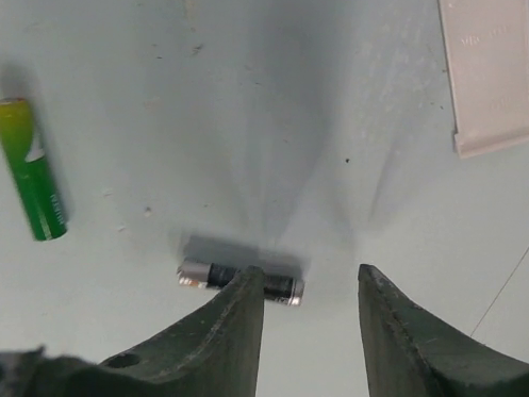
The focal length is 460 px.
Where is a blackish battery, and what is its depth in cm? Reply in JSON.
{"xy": [210, 276], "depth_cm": 16.2}
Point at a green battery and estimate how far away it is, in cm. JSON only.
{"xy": [9, 111], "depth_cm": 12.6}
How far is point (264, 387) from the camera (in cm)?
19.1
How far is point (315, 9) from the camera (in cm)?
12.5
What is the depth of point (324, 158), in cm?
14.5
